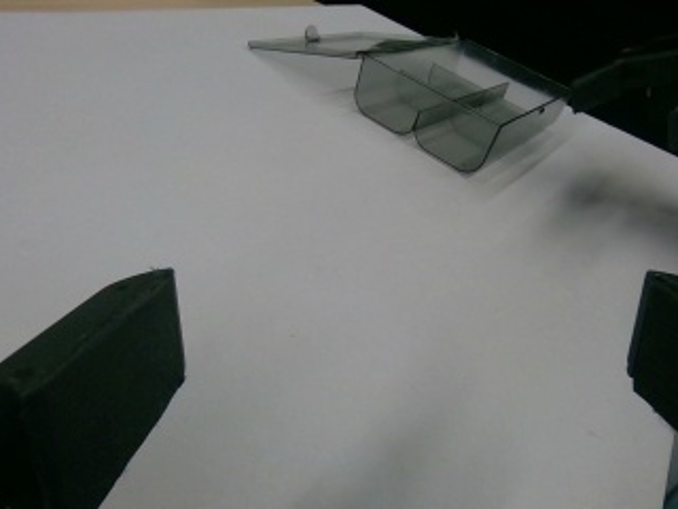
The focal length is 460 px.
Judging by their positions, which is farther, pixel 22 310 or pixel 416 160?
pixel 416 160

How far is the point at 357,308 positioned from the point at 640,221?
0.274m

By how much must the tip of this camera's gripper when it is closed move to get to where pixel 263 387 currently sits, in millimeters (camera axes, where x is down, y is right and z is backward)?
(43, -45, -65)

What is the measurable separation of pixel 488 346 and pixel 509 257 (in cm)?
7.9

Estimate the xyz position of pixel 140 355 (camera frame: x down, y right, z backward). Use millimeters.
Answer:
(16, -32, -77)

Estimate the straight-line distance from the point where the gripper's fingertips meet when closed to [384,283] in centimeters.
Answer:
12.2

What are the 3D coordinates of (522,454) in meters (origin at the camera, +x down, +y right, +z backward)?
(0.080, 0.073, -0.178)

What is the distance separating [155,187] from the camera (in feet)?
0.815

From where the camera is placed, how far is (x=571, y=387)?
0.209 m

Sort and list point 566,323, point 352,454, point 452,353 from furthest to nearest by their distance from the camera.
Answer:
point 566,323 > point 452,353 > point 352,454

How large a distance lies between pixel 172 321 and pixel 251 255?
0.143 meters

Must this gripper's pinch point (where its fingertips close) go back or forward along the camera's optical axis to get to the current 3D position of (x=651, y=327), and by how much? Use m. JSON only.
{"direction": "back", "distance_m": 0.034}

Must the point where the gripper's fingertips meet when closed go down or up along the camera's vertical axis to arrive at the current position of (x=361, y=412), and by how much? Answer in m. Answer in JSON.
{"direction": "down", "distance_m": 0.054}

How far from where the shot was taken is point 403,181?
1.027 ft

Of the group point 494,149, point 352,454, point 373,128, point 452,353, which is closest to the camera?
point 352,454

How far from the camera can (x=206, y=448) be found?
0.156 meters

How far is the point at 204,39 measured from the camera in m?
0.415

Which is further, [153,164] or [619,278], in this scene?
[619,278]

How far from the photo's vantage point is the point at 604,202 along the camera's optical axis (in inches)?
14.26

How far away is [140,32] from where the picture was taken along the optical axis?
1.288 ft

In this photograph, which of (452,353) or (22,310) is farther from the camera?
(452,353)

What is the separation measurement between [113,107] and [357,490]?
0.269m

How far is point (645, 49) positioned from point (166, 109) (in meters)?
0.336

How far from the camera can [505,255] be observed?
27.6cm

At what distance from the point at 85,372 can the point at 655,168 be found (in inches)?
20.89

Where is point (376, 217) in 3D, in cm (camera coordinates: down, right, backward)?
(-2.2, 2.2, -27.5)

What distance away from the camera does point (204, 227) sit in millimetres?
234
